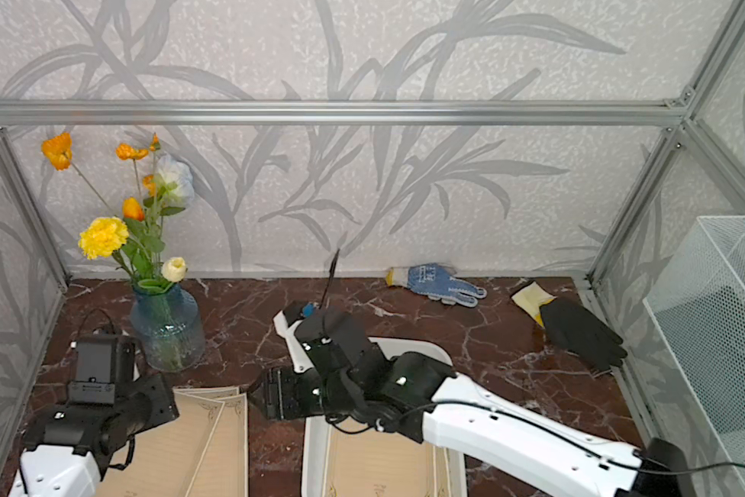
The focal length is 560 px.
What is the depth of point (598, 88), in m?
0.954
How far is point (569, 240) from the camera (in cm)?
121.3
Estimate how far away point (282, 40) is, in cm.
88.9
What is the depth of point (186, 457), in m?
0.958
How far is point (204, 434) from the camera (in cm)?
98.5
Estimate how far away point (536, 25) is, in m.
0.873
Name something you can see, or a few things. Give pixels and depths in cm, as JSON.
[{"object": "glass vase with flowers", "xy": [169, 330], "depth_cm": 100.0}, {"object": "blue dotted work glove", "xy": [427, 279], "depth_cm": 120.3}]
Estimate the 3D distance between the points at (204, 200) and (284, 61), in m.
0.323
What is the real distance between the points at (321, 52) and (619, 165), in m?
0.608
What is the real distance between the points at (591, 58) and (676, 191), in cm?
30.5
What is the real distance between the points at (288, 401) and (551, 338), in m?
0.669
